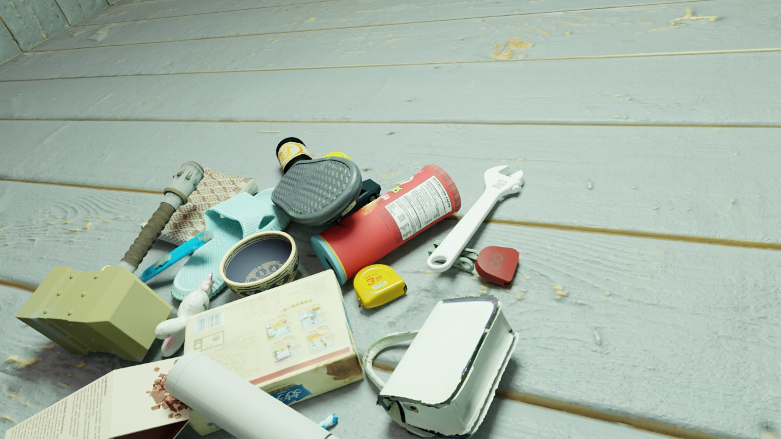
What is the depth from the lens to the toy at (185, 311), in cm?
77.9
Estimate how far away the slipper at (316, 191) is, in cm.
85.0
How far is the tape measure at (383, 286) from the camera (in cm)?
76.2
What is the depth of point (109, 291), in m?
0.789
